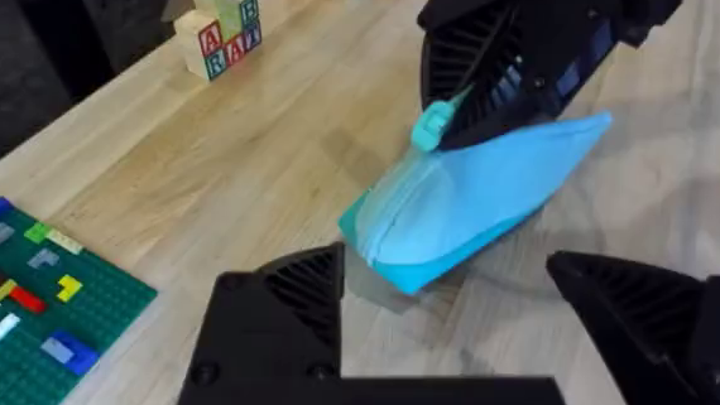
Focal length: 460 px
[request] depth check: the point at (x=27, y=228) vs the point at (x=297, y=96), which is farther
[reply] point at (x=297, y=96)
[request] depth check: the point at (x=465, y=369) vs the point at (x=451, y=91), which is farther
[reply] point at (x=465, y=369)
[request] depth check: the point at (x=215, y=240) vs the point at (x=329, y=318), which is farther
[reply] point at (x=215, y=240)
